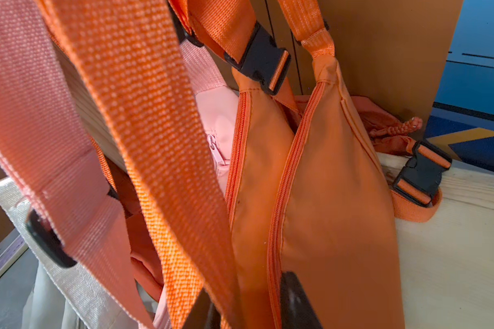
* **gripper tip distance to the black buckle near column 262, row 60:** 18.1 cm
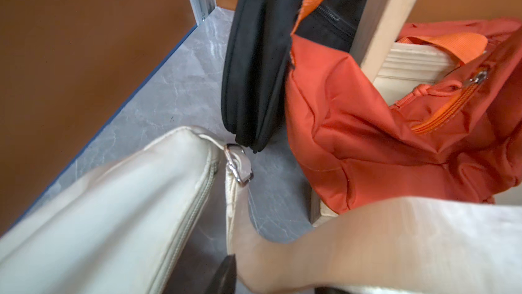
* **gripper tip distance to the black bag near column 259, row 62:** 10.3 cm
